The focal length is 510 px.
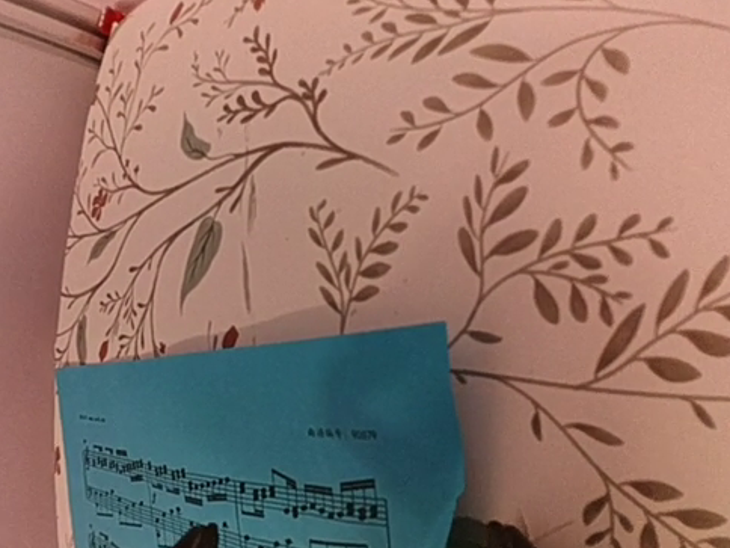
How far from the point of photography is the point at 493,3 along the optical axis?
11.2 cm

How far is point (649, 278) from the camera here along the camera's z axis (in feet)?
0.283

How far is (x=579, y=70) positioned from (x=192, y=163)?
0.131 m

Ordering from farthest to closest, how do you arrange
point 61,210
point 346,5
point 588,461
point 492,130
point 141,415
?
point 61,210
point 141,415
point 346,5
point 492,130
point 588,461

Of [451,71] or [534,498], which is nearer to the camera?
[534,498]

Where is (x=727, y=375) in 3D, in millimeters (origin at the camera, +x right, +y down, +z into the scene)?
(65, 17, 75)

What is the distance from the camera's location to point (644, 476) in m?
0.081

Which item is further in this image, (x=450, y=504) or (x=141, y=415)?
(x=141, y=415)

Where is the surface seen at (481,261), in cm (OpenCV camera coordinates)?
(2.5, -0.3, 10.7)

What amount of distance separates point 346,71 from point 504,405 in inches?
3.82

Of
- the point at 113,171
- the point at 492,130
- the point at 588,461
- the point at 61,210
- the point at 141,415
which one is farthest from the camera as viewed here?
the point at 61,210

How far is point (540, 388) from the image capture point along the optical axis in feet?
0.315

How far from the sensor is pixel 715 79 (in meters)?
0.081

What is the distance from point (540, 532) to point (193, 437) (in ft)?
0.354

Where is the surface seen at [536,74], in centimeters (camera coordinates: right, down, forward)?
(3.8, -4.4, 10.4)

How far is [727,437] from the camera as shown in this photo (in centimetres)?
7.3

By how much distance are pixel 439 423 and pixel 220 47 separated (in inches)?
6.04

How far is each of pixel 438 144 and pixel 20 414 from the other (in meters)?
0.306

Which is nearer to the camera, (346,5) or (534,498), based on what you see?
(534,498)

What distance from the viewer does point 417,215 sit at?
0.386 ft

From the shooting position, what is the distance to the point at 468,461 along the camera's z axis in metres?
0.102

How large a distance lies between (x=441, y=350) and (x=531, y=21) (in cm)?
7.8

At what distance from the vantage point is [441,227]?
11.4 cm
